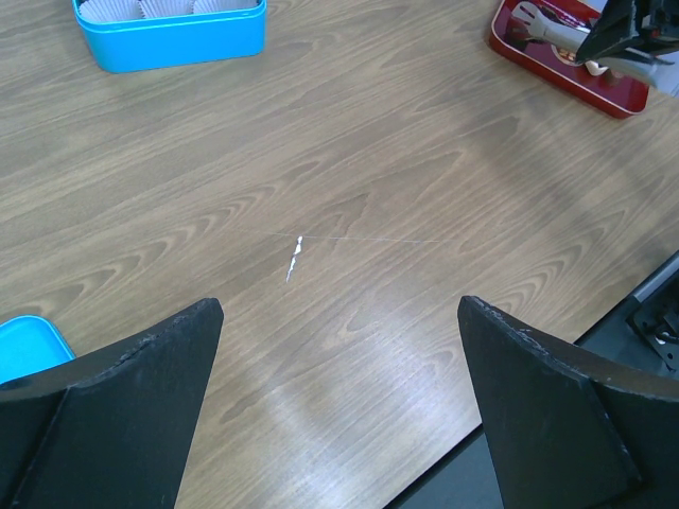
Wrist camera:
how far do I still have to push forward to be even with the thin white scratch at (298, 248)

Roughly 18.8 cm

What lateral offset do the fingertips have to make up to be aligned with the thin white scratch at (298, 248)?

4.2 cm to the left

